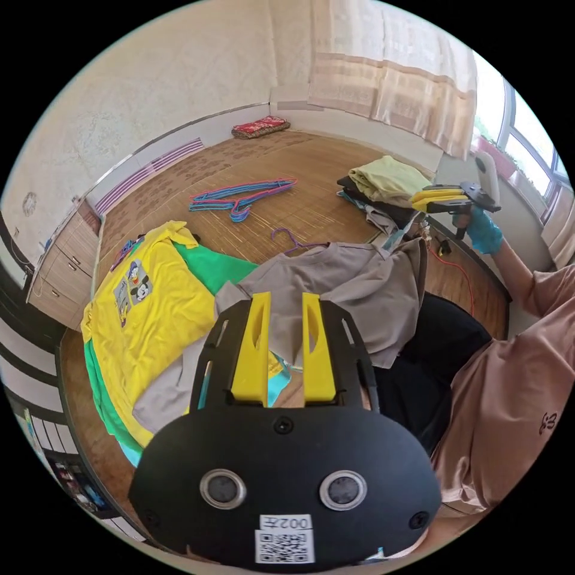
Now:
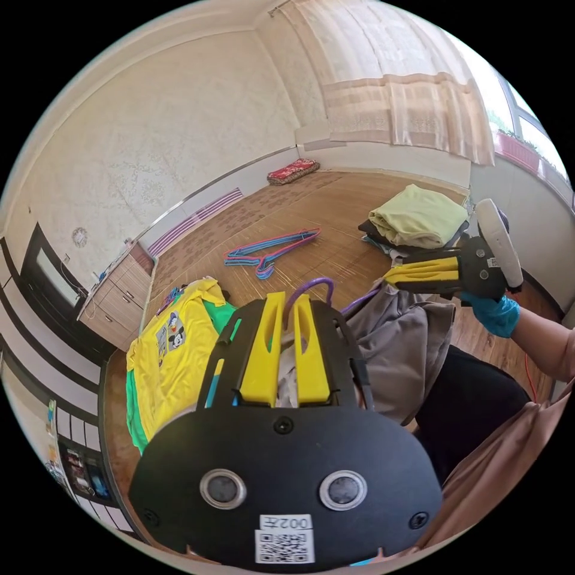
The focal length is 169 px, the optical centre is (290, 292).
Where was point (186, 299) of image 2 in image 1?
[151, 243]
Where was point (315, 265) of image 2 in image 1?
[293, 211]
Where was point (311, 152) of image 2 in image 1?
[283, 111]
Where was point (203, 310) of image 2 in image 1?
[174, 251]
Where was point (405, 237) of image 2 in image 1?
[384, 194]
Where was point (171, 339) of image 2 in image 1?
[133, 292]
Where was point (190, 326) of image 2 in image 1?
[159, 272]
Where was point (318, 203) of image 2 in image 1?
[289, 159]
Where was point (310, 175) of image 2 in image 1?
[279, 133]
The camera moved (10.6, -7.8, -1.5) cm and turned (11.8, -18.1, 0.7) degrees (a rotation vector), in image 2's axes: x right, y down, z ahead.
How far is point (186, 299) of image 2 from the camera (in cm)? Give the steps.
Same point in image 1: (151, 243)
Lens distortion: too large to triangulate
Depth ≈ 54.8 cm
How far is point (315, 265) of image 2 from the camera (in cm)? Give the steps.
Same point in image 1: (293, 211)
Lens distortion: small
Corrected for the turn = (293, 211) rotated by (-11.8, 18.1, -0.7) degrees = (346, 247)
Shift in x = 346 − 315 = 31 px
Pixels from centre = 346 − 290 = 56 px
Depth = (focal length × move right − pixels from centre × move ahead) ÷ shift = (169 × 10.6 − 56 × (-1.5)) ÷ 31 = (1791.4 − (-84)) ÷ 31 = 1875.4 ÷ 31 = 60.5 cm
